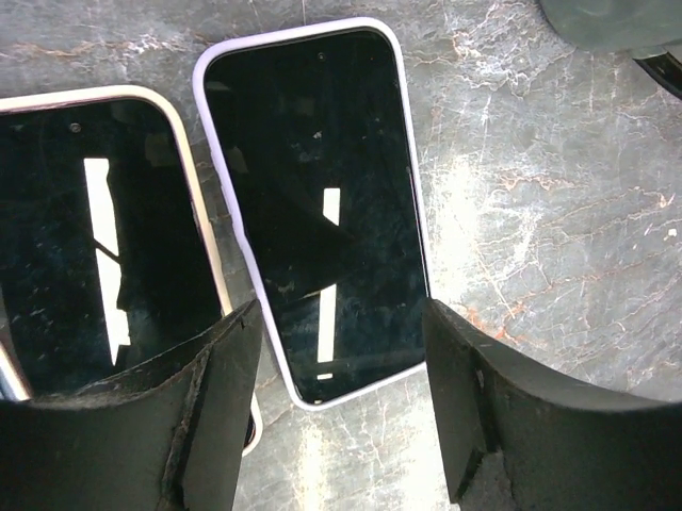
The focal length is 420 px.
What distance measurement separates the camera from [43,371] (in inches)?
5.59

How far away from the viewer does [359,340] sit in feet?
0.606

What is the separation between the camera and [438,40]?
0.168 metres

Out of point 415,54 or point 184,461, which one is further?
point 415,54

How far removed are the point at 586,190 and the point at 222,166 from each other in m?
0.186

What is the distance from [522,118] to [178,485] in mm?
194

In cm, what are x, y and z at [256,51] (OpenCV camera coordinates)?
(-3.0, -6.7, 13.5)

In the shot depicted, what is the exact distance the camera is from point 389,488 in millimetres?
234

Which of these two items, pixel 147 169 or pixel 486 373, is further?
pixel 147 169

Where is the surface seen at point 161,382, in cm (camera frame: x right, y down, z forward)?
(-3.5, 2.3, 7.8)

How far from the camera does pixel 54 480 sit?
4.9 centimetres

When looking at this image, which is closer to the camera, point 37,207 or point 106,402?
point 106,402

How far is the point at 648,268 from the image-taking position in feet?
0.844

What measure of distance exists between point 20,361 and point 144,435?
0.359ft

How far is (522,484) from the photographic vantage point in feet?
0.226

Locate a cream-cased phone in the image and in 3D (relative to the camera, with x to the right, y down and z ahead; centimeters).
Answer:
[108,245], at (-8.0, -0.4, 13.8)

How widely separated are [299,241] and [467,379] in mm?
86

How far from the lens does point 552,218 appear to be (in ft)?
0.713

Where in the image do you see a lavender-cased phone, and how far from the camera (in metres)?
(321, 203), 0.159 metres
